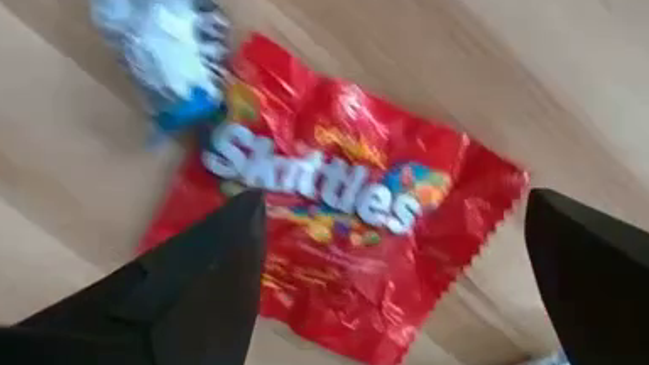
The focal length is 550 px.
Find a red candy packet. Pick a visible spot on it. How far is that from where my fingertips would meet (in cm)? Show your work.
Where the fingertips would meet: pixel (405, 211), depth: about 10.9 cm
Red candy packet: pixel (392, 195), depth: about 14.9 cm
Ahead = object depth - fingertip depth = 14.9 - 10.9 = 4.0 cm
Right of the fingertips: about 0.1 cm
Down from the fingertips: about 0.2 cm
Total distance = sqrt(ahead^2 + right^2 + down^2) = sqrt(4.0^2 + 0.1^2 + 0.2^2) = 4.0 cm
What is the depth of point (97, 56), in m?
0.138
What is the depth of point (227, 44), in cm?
14.0
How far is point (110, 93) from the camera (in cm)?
14.1
